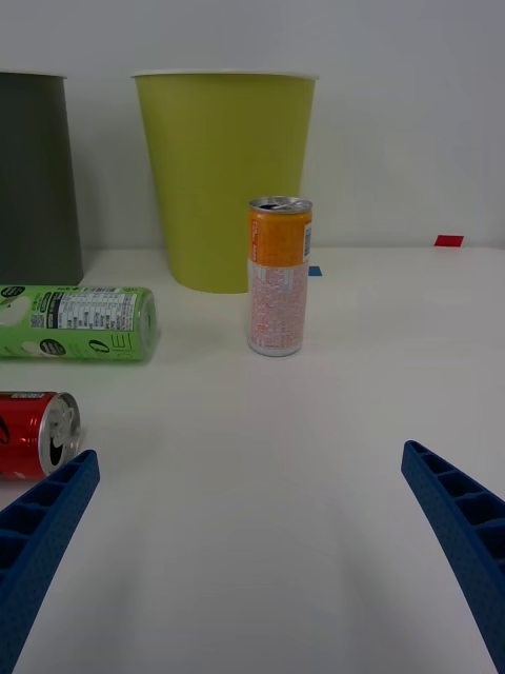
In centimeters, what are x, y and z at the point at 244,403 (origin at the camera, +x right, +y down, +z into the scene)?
(-0.5, 5.2, 32.5)

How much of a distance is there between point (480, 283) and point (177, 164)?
41.0cm

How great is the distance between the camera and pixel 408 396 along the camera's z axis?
33.5 centimetres

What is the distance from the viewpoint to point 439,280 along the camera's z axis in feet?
1.80

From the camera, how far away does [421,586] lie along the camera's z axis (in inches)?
8.05

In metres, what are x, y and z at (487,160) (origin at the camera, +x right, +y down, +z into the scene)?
(0.353, -0.264, 0.609)

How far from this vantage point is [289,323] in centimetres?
36.5

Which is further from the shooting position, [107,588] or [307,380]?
[307,380]

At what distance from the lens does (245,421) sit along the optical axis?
0.31 meters

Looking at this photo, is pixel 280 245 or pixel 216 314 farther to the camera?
pixel 216 314

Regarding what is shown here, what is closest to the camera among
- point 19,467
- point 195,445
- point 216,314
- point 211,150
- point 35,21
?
point 19,467

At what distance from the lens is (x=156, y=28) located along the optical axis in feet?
1.67

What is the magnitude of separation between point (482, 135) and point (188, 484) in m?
0.63

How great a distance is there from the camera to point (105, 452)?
279mm

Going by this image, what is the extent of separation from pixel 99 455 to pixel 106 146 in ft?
1.54

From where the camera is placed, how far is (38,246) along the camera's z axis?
45.5 cm

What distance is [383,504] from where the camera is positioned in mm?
246

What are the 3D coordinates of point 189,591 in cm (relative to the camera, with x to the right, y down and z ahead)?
(-3.0, 12.5, 20.1)

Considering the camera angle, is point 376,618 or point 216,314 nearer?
point 376,618

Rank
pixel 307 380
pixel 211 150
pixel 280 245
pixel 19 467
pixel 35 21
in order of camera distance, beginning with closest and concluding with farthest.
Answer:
1. pixel 19 467
2. pixel 280 245
3. pixel 307 380
4. pixel 211 150
5. pixel 35 21

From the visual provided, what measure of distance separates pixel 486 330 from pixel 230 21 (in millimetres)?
478

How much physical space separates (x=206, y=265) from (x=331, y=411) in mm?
248

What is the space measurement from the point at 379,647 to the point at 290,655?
0.130 ft
